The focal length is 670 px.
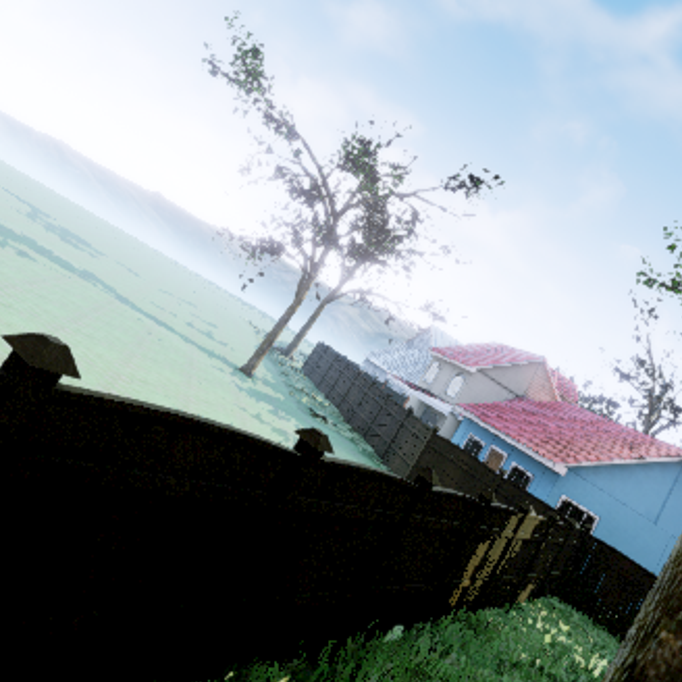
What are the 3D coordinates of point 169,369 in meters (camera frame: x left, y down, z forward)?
(4.93, 0.63, 21.59)

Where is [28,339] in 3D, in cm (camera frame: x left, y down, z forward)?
(162, -5, 391)

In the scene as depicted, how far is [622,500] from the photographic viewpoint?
2671 cm

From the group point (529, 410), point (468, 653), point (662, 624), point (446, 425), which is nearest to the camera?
point (662, 624)

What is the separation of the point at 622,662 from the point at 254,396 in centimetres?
2373

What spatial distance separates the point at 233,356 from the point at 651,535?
21.4m

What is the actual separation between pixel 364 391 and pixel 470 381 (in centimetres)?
1103

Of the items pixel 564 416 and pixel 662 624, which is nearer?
pixel 662 624

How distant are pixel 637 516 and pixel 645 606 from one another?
26.3 meters

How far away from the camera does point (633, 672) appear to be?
3.40 m

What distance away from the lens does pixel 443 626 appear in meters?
12.8

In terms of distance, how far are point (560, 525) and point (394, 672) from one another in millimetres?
10223

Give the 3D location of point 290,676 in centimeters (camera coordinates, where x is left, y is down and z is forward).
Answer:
(41, 332, 765)

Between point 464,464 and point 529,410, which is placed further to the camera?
point 529,410

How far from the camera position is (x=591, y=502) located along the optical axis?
26.4 meters

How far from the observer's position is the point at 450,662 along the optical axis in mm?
10664

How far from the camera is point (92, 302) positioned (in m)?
25.1

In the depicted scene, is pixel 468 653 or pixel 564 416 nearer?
pixel 468 653

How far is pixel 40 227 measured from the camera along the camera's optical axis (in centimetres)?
4170

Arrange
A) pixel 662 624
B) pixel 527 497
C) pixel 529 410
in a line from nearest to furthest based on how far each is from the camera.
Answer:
pixel 662 624 < pixel 527 497 < pixel 529 410

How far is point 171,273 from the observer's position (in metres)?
78.5

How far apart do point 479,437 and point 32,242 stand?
22.3 meters

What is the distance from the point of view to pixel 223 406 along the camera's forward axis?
21.0 meters
